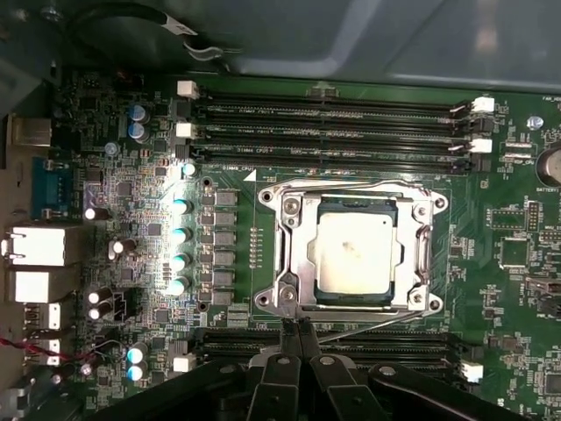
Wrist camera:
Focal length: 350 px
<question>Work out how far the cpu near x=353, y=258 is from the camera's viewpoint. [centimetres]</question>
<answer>18.4</answer>
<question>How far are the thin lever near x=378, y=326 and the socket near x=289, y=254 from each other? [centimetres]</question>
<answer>6.5</answer>
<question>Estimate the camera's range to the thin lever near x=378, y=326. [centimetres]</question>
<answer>19.2</answer>
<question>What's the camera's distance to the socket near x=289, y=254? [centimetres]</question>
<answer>18.5</answer>
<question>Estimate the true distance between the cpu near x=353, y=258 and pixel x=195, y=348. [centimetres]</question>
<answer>9.4</answer>
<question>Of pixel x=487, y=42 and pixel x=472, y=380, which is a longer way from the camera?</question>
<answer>pixel x=472, y=380</answer>
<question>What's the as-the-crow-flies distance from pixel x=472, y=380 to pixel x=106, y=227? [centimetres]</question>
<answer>20.9</answer>
